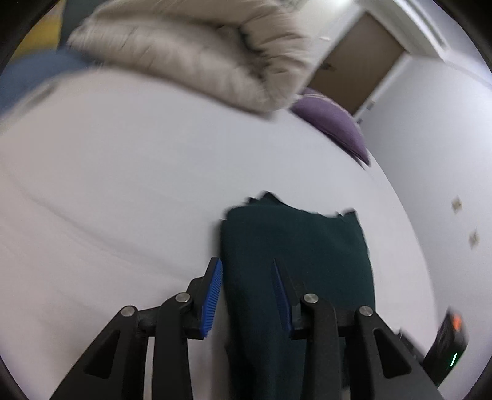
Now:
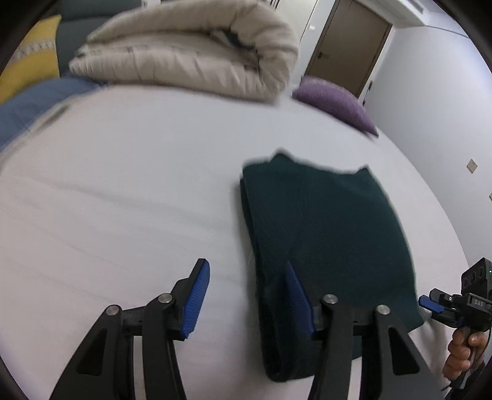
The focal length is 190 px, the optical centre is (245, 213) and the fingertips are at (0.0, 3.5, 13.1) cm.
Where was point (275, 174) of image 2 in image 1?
[259, 217]
